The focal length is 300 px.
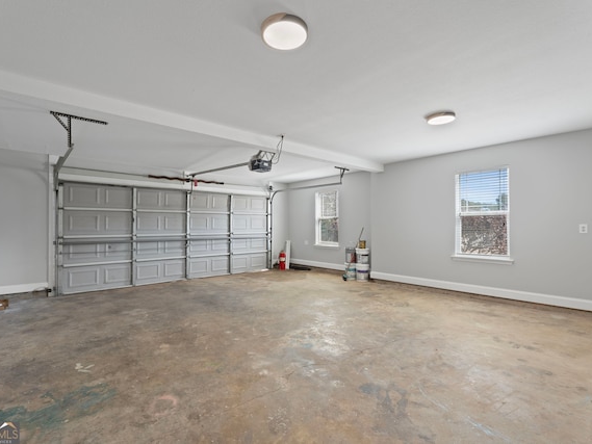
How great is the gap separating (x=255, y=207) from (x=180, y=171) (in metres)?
2.30

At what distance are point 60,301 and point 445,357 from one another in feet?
18.9

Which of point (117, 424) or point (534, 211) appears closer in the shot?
point (117, 424)

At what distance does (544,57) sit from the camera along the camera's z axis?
2.46 m

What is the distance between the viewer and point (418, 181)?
600 cm

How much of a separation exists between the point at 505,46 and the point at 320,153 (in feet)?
10.5

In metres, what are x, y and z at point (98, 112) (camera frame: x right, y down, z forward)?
(-2.06, -1.14, 3.02)

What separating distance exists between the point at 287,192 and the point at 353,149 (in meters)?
4.12

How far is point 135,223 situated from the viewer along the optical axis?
6.27 meters

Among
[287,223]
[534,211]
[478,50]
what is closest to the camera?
[478,50]

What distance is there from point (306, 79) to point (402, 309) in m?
3.45

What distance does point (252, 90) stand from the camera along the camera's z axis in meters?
2.98

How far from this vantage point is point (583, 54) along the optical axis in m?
2.42

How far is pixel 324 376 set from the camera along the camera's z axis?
8.13ft

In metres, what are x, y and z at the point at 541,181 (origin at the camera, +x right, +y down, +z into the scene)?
(3.69, -0.61, 4.61)

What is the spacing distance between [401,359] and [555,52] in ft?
9.32

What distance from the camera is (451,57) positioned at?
8.00 ft

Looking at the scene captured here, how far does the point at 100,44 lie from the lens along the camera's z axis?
7.07ft

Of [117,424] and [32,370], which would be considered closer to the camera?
[117,424]

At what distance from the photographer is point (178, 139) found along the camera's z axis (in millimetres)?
4445

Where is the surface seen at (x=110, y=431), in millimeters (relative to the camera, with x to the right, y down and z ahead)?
(-1144, 1289, 1797)

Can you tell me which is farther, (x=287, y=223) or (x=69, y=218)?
(x=287, y=223)

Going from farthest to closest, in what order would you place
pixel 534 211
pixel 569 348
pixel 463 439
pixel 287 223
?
pixel 287 223 → pixel 534 211 → pixel 569 348 → pixel 463 439
